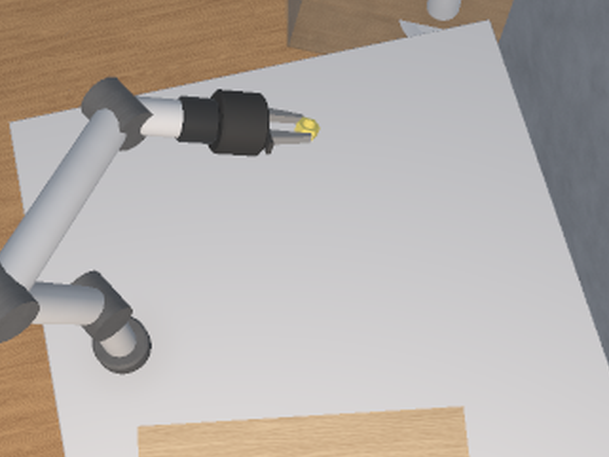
dist the surface at (69,219) to the surface at (84,217), in metres? Answer: 0.37 m.
how much deeper in the frame is the surface at (84,217) than the surface at (27,308)
In metres, please. Answer: 0.45 m.
What's the distance between the surface at (92,323) and the surface at (27,308), in metres? Answer: 0.18 m.
In this picture, how far from the camera is the surface at (92,323), in metres? Answer: 1.08 m.
Report the depth value at the surface at (69,219). In metres, please. Answer: 0.98 m.
If I'm looking through this camera, how far away is the surface at (475,18), in metres? Answer: 2.18 m.
